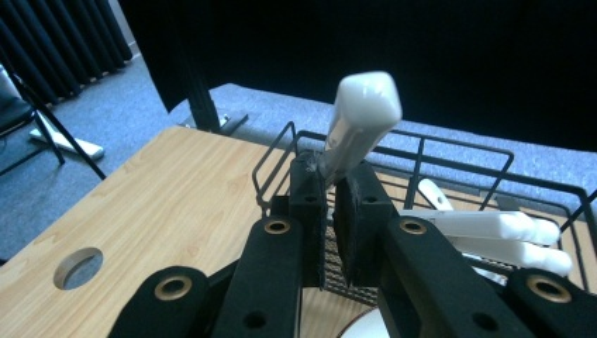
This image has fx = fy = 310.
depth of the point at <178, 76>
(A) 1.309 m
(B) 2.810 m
A

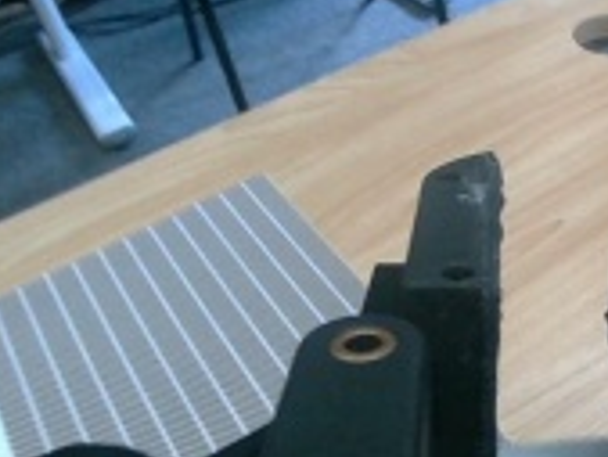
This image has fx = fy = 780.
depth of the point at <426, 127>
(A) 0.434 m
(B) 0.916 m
A

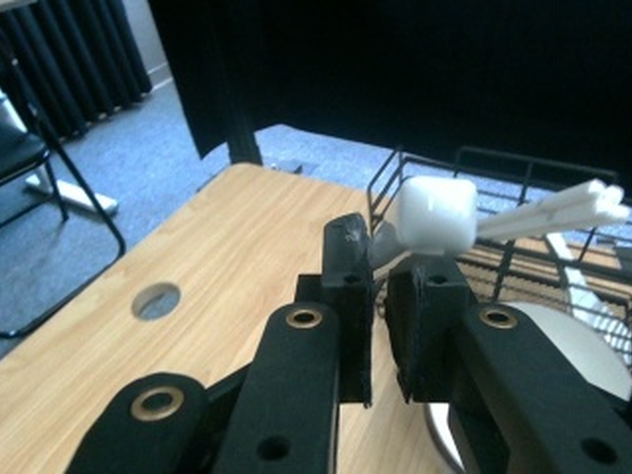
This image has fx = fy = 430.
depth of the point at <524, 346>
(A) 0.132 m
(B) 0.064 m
B

